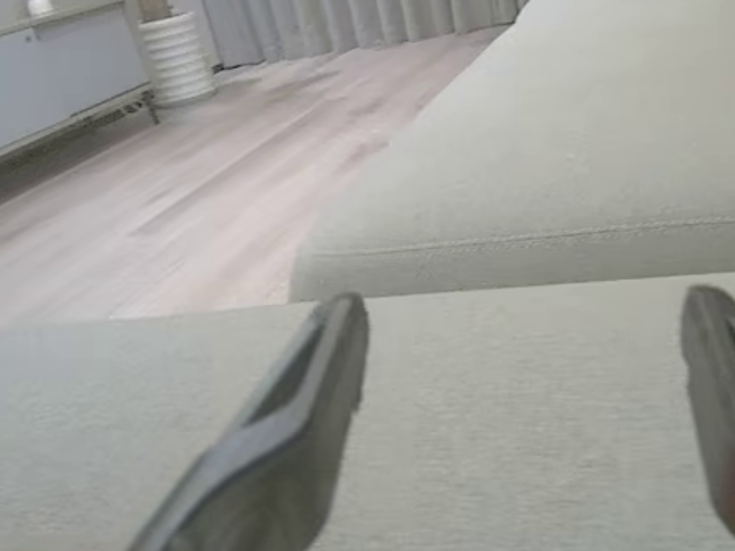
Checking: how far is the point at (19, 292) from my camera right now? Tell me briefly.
Close to 1.91 m.
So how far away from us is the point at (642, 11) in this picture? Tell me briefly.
The depth is 1.24 m.
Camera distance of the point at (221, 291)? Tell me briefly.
Its depth is about 1.60 m.
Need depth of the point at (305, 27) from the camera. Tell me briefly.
It's about 4.15 m away.
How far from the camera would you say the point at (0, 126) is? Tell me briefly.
The point at (0, 126) sits about 2.72 m away.
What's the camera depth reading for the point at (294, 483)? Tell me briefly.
0.08 m.
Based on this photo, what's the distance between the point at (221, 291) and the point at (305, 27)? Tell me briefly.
Estimated: 2.87 m.
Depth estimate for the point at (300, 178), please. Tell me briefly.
It's roughly 2.17 m from the lens.
